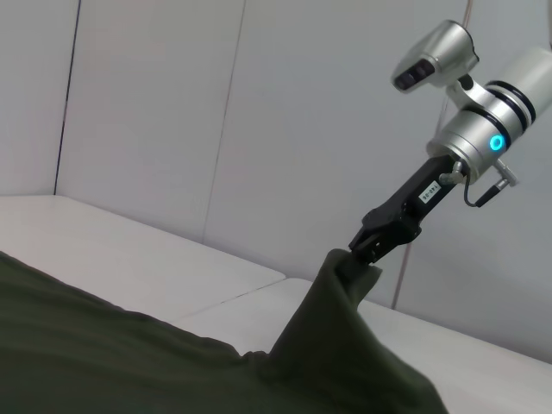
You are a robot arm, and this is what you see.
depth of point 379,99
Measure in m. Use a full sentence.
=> The distance from the camera to point 379,99 is 0.856 metres.
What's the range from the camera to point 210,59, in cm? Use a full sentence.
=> From the viewpoint of this photo, point 210,59 is 99.2 centimetres away.
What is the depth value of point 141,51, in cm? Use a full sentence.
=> Point 141,51 sits 106.1 centimetres from the camera.
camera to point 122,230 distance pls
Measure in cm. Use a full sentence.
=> In this image, the depth of point 122,230 is roughly 100.6 centimetres.
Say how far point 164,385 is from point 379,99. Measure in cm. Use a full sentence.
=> The estimated distance from point 379,99 to point 164,385 is 57.5 centimetres.
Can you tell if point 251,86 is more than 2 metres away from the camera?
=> No
